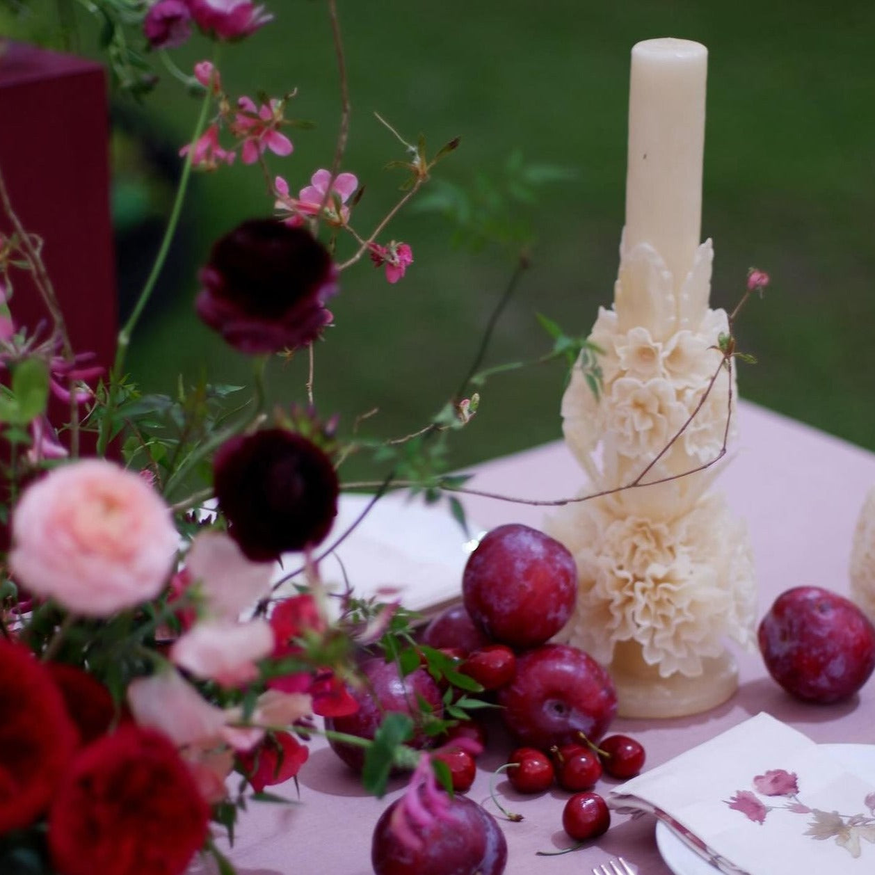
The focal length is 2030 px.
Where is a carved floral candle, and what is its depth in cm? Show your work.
Position in the image: (638, 417)
Edge pixels: (660, 39), (660, 711)
Size in pixels = 711 - 39 = 672 px
Physical size ≈ 30.7 cm
Depth = focal length × physical size / size in pixels = 2030 × 30.7 / 672 = 92.7 cm
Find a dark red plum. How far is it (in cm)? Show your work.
Position in the image: (519, 585)
Edge pixels: (511, 524), (529, 647)
Size in pixels = √((529 - 511)² + (647 - 524)²) = 124 px
Physical size ≈ 5.4 cm
Depth = focal length × physical size / size in pixels = 2030 × 5.4 / 124 = 88.4 cm
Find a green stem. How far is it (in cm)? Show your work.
Position in the image: (153, 274)
Edge pixels: (97, 453), (216, 43)
Size in pixels = √((216 - 97)² + (453 - 43)²) = 427 px
Physical size ≈ 14.4 cm
Depth = focal length × physical size / size in pixels = 2030 × 14.4 / 427 = 68.5 cm
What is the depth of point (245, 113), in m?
0.777
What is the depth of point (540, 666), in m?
0.881
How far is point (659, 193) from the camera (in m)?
0.914
